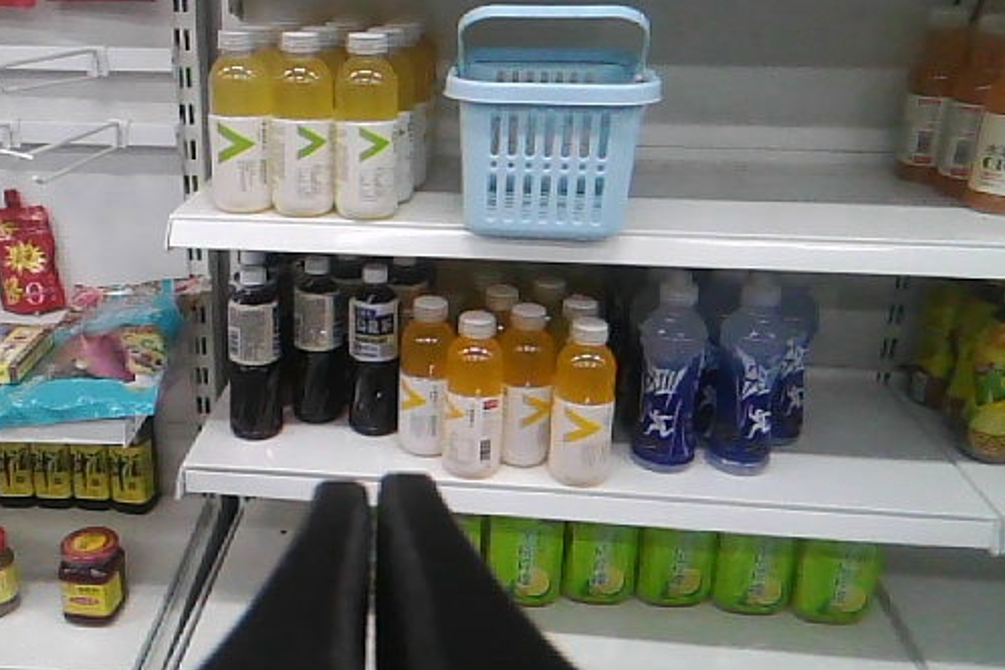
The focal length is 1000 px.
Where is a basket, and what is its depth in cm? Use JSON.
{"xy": [551, 116], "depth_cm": 90.7}
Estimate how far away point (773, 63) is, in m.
1.245
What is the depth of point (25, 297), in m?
1.429
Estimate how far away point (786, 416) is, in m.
1.181
